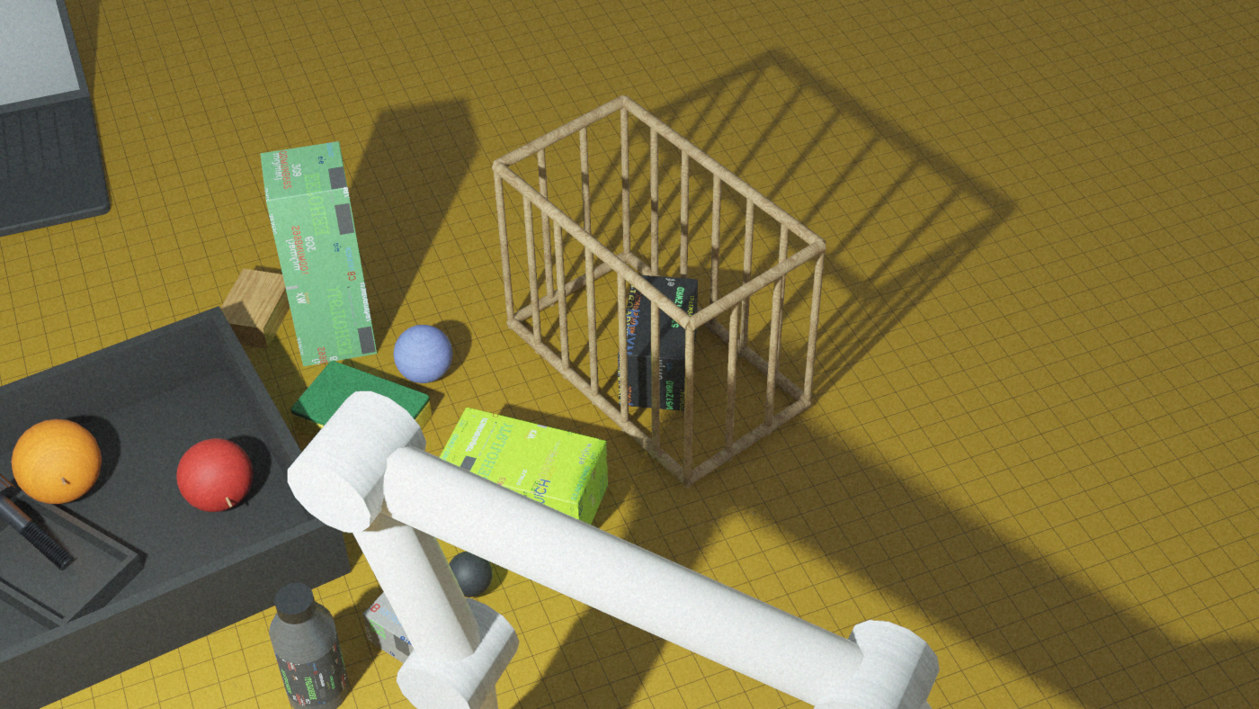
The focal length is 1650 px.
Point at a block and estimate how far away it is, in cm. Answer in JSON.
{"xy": [256, 307], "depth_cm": 164.9}
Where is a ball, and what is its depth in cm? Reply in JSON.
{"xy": [423, 354], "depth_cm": 157.2}
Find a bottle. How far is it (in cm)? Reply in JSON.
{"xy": [308, 650], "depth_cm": 129.0}
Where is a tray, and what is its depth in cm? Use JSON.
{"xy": [52, 585], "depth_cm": 144.2}
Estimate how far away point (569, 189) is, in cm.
181.3
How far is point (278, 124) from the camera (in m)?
1.900
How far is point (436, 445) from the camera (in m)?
1.556
